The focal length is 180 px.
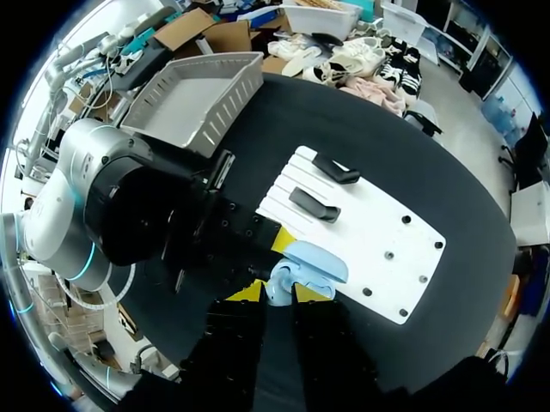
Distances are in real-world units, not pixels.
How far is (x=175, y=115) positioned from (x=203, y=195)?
387 mm

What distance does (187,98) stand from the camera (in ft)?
1.182

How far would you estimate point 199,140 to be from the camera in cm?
25.0

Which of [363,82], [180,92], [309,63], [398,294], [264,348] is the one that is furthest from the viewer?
[309,63]

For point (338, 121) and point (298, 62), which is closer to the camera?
point (338, 121)

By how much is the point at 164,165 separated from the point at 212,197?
0.300m

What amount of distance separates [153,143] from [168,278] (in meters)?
0.391

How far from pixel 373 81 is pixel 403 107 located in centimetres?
21.4

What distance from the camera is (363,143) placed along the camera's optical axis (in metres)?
0.264

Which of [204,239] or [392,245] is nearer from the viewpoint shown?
[204,239]

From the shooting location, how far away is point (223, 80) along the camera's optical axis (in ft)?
1.138

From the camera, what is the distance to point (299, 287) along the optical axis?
10.2 cm

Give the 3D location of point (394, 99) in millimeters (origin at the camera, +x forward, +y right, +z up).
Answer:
(440, 402, 408)

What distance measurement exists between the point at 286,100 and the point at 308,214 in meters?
0.229

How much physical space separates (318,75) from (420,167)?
1.733ft

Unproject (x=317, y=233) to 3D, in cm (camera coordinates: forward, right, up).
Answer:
(24.7, 5.4, -2.6)

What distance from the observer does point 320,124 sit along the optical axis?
282mm

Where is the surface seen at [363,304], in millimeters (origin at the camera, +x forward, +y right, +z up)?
(220, 124, -129)

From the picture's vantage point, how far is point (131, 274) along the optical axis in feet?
0.833

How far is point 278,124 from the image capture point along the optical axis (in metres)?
0.296

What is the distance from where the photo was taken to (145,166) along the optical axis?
0.081 m

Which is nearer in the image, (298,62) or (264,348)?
(264,348)

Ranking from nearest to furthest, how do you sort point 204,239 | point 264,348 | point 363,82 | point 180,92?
point 204,239 < point 264,348 < point 180,92 < point 363,82
